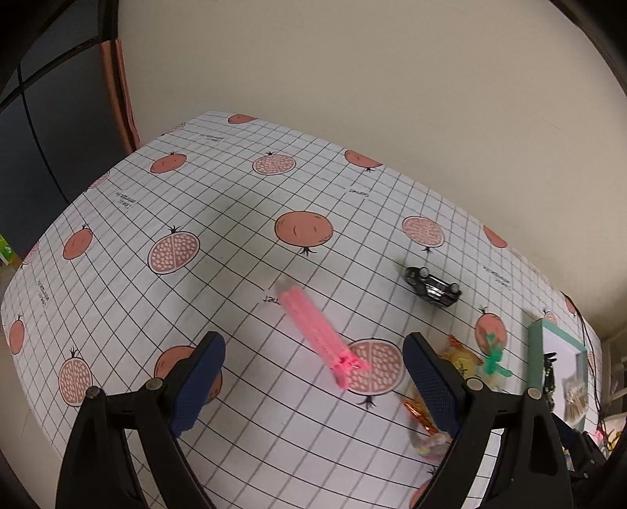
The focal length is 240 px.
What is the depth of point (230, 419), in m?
0.175
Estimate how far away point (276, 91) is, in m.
0.431
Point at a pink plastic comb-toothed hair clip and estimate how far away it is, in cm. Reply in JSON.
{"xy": [336, 354], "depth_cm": 19.7}
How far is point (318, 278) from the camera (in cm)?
26.3
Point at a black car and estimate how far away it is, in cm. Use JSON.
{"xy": [443, 294], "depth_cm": 24.1}
